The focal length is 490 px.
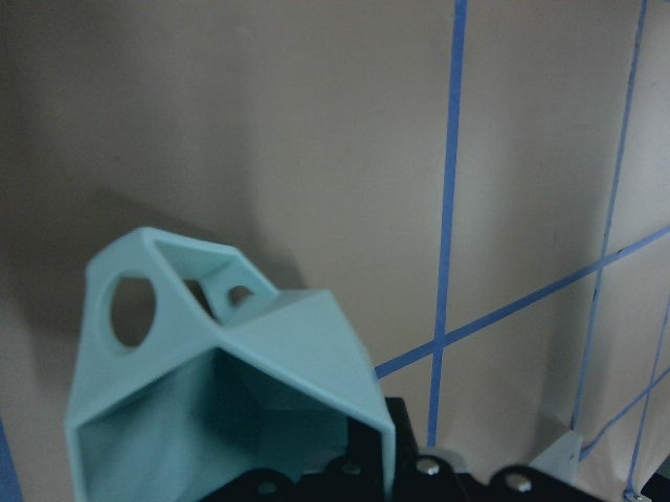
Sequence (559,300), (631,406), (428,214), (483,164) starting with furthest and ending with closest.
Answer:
1. (631,406)
2. (559,300)
3. (483,164)
4. (428,214)

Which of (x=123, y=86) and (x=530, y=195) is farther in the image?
(x=530, y=195)

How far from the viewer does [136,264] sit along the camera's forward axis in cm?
13.8

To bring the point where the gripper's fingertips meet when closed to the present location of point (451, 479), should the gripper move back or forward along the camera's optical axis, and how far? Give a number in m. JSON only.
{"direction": "back", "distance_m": 0.051}

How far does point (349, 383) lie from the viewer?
138mm

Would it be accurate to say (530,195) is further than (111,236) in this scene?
Yes

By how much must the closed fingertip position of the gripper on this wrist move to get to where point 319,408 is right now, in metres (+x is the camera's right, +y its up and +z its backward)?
(-0.020, -0.010, -0.050)

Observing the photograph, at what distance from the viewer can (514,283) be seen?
0.371m

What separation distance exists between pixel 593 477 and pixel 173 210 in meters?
0.662

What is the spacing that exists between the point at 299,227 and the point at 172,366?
0.388 ft

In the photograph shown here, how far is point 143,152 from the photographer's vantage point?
6.87 inches

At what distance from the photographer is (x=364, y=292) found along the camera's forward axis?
0.267m

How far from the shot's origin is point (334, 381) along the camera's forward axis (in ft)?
0.437

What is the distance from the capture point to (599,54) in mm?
369

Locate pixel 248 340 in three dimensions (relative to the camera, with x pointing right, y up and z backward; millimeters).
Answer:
(-23, -22, -123)

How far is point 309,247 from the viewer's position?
0.234 m

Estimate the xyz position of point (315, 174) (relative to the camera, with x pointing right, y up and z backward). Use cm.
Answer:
(-1.0, 3.7, -22.6)

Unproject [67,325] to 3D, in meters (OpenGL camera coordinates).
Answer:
(-0.096, -0.026, -0.173)

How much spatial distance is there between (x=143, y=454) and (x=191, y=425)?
0.027 m

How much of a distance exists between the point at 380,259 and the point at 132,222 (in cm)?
13.5

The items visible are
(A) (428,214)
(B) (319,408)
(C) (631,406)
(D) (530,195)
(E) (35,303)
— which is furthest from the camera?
(C) (631,406)

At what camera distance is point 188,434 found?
171mm

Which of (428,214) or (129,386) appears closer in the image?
(129,386)

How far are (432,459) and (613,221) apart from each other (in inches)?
16.99

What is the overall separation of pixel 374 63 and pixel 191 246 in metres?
0.128

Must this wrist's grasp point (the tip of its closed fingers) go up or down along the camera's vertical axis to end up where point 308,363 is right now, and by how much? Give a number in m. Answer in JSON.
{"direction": "up", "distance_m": 0.027}

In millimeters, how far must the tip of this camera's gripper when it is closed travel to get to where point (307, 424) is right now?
53
